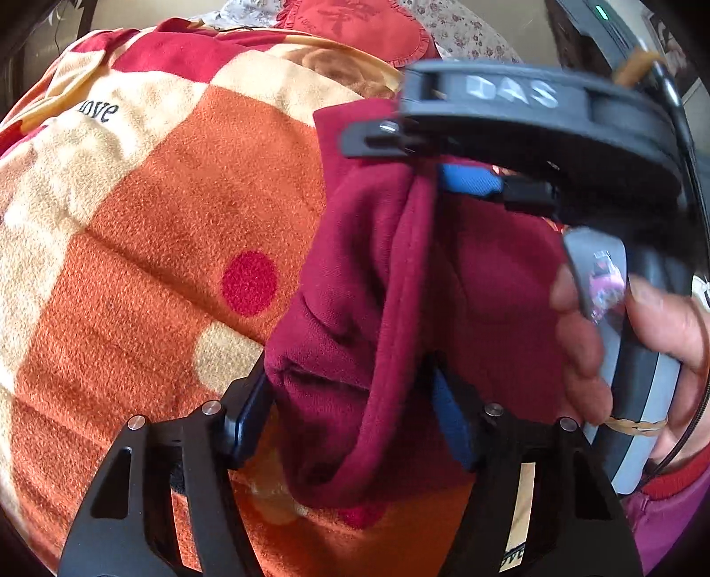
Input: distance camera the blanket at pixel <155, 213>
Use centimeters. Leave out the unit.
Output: 10.5
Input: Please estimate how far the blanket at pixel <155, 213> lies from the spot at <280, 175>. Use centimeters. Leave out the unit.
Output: 7.8
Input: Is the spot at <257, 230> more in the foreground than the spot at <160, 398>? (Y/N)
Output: N
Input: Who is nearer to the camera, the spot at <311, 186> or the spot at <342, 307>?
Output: spot at <342, 307>
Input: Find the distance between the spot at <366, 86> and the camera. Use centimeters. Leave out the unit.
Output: 25.0
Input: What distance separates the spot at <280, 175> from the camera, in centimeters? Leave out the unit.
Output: 15.2
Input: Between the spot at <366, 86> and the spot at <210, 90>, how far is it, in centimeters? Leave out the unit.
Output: 18.9
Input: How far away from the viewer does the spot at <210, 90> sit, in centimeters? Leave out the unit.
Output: 13.3
